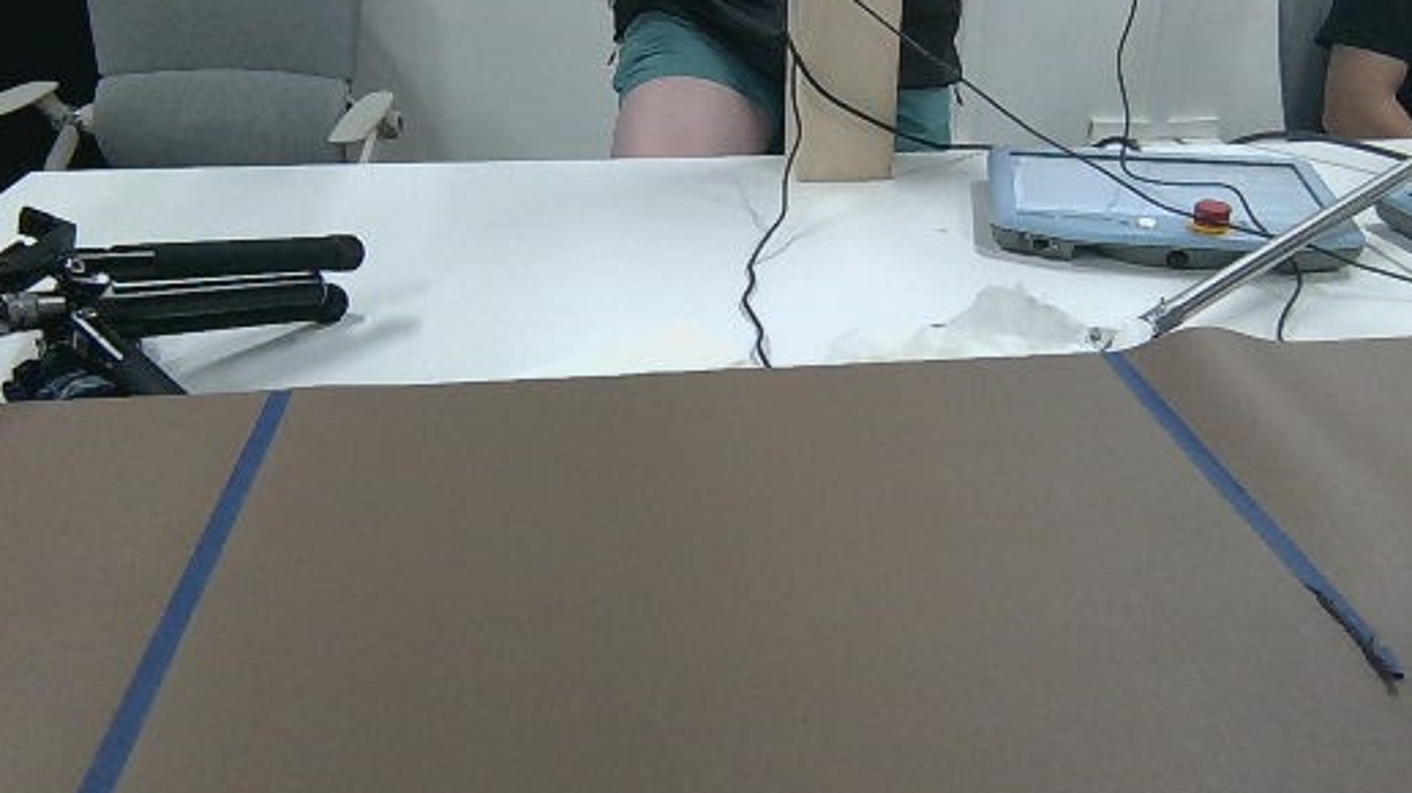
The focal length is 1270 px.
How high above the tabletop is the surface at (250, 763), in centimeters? 0.0 cm
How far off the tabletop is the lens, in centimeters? 27.5 cm
